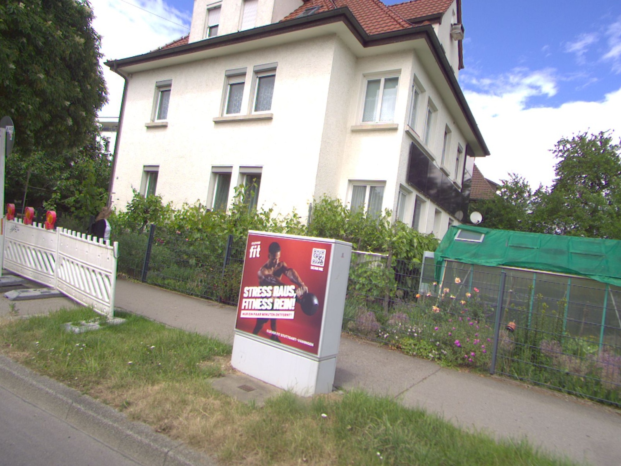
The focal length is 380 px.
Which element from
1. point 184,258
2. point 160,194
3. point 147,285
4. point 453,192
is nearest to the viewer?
point 147,285

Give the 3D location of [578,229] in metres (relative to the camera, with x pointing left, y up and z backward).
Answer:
(-12.50, 0.15, -17.08)

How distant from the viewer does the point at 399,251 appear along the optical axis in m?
10.3

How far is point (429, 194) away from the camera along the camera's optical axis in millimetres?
13071

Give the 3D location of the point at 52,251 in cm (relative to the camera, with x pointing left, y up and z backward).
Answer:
(423, -30, -658)

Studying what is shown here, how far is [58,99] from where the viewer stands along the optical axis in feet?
27.1

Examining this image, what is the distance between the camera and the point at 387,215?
35.1 ft

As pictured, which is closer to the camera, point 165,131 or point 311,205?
point 311,205

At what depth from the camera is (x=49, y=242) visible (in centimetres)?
664

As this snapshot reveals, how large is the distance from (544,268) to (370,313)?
12.2 ft

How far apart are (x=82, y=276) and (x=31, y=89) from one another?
14.1 feet

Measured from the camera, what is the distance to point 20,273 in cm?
724

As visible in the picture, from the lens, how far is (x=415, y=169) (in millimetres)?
11481

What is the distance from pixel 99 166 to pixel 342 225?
13.8 m

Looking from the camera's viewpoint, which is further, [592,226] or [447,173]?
[592,226]

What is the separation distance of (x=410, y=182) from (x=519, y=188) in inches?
491

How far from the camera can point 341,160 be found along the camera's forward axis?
11551mm

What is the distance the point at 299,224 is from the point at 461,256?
14.1 ft

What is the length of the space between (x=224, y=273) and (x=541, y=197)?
17290 mm

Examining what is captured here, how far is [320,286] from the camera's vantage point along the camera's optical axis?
3445mm

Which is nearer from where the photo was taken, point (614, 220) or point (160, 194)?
point (160, 194)

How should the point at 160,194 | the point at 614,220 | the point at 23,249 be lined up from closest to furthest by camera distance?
the point at 23,249 < the point at 160,194 < the point at 614,220

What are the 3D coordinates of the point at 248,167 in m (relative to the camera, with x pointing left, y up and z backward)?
(1.90, 1.94, -12.11)
